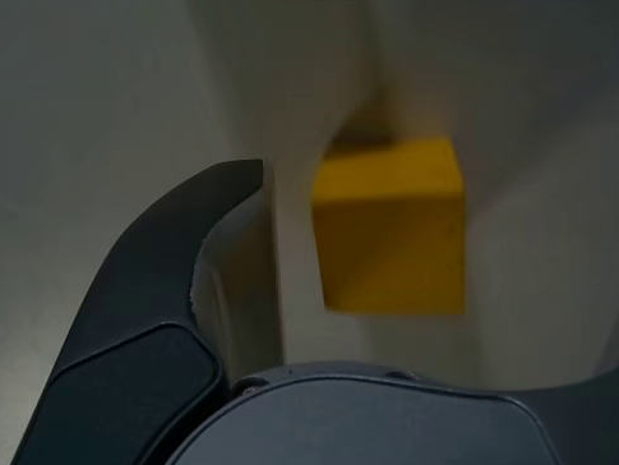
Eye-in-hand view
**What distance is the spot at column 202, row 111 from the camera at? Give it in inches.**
roughly 6.7 inches

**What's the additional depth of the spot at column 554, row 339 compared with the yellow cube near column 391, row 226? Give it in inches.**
roughly 2.5 inches

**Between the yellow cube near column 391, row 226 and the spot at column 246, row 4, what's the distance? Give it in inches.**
roughly 3.2 inches

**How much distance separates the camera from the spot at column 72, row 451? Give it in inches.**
roughly 2.3 inches

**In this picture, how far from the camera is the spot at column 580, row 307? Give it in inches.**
roughly 7.5 inches

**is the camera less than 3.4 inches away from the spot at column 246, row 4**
no

